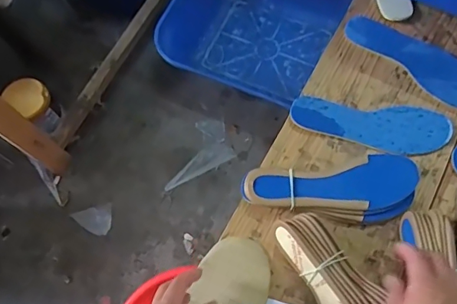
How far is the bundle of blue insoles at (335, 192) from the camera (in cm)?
63.0
